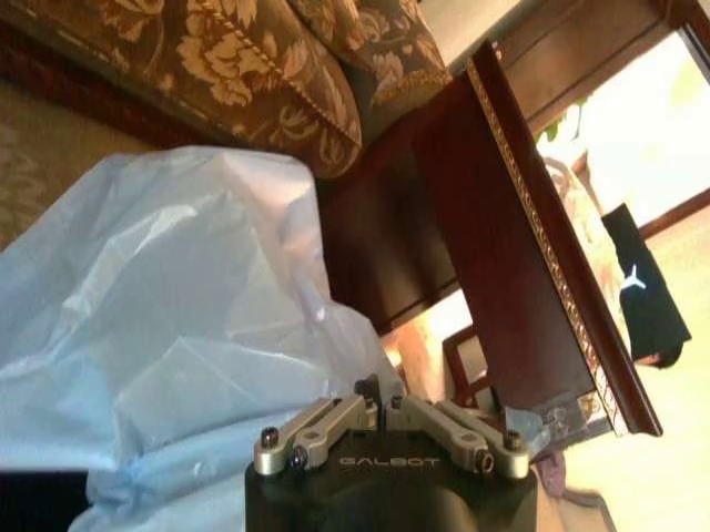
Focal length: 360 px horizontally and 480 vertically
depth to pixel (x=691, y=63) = 236.8 cm.
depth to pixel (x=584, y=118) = 263.1 cm.
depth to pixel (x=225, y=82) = 76.0 cm.
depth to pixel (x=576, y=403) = 48.7 cm.
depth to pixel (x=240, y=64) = 75.8 cm.
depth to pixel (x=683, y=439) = 202.7 cm.
